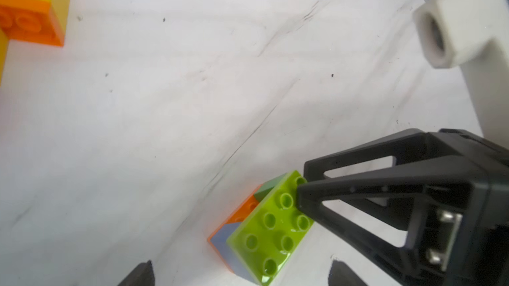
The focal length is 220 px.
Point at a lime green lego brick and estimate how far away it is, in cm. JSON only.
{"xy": [266, 238], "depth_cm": 12.9}
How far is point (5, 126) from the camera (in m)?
0.146
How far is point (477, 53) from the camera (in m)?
0.098
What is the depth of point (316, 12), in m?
0.313
